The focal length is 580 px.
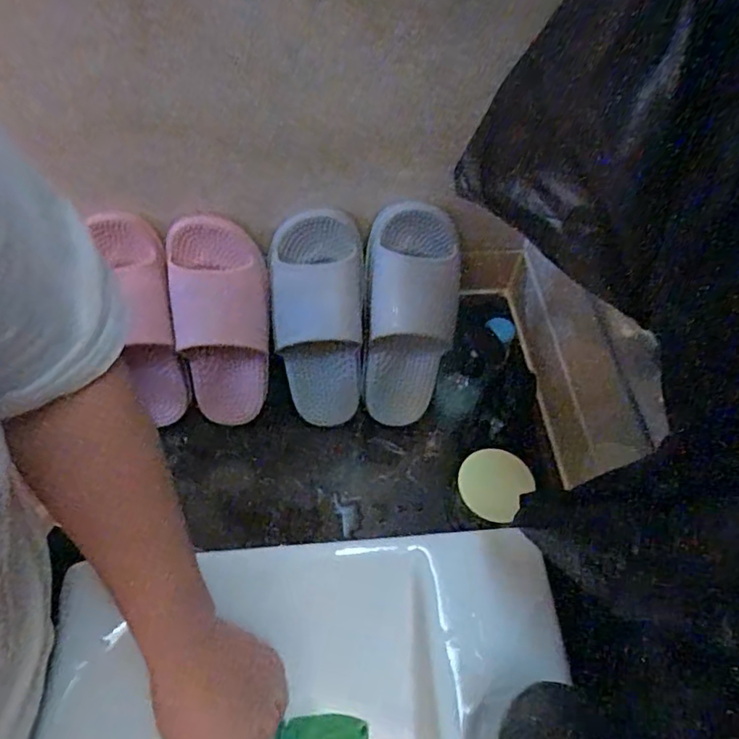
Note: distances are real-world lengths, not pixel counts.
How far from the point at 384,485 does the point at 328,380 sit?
0.153 m

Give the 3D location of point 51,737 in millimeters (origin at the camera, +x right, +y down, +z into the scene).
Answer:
(-254, 294, 459)

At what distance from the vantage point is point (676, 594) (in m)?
0.444

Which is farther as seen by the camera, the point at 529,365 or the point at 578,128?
the point at 529,365

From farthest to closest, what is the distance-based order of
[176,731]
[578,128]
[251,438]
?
[251,438]
[176,731]
[578,128]

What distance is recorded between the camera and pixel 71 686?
1.541ft

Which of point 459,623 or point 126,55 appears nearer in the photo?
point 126,55

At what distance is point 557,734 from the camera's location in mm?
464

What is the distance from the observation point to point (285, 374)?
0.671m

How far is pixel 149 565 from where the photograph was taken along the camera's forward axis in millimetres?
406

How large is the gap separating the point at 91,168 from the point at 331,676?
525 millimetres

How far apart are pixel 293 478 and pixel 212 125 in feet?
1.325

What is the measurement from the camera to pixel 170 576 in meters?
0.411

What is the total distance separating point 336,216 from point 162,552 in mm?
369

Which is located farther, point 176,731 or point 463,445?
point 463,445

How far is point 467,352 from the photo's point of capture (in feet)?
2.192

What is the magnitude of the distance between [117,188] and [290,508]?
0.400 metres

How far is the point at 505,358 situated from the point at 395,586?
27.2 centimetres

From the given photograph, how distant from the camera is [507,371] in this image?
648 mm

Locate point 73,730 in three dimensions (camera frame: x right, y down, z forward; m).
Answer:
(-0.240, 0.293, 0.468)

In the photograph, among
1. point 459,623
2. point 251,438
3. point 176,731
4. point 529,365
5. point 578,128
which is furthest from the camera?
point 251,438

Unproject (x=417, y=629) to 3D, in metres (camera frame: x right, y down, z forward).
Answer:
(0.044, 0.237, 0.526)

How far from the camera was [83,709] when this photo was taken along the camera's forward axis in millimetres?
473
